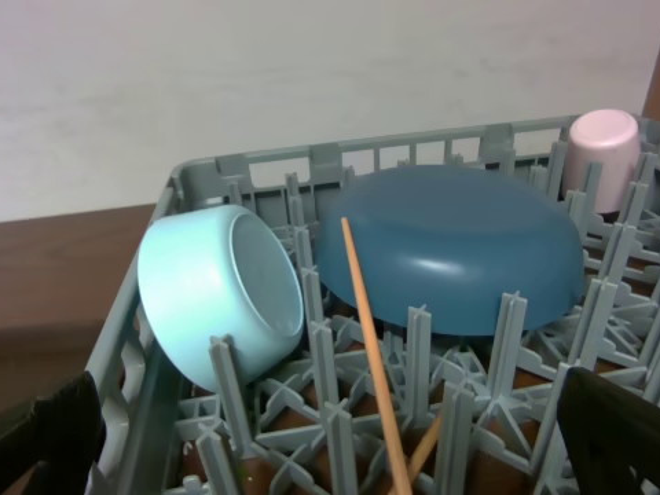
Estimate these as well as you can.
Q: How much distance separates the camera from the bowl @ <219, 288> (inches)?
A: 9.2 inches
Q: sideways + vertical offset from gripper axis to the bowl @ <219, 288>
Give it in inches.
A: left by 2.4 inches, then down by 1.8 inches
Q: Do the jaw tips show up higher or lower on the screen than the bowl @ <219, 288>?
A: lower
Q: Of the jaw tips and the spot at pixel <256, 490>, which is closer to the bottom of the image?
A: the spot at pixel <256, 490>
